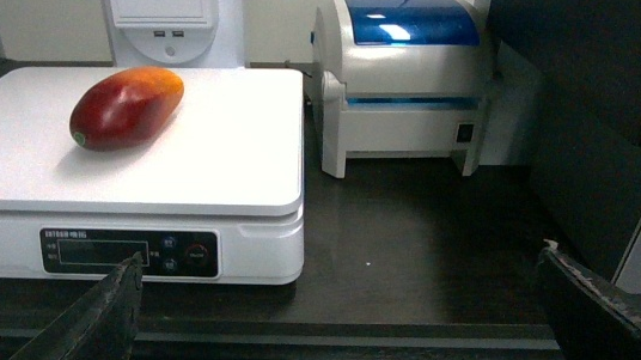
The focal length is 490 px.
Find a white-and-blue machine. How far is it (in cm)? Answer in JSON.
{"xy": [407, 81], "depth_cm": 48.1}
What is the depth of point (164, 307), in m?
0.369
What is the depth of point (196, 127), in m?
0.448
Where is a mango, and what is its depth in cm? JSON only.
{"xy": [126, 108], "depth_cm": 37.8}
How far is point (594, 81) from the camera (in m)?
0.305
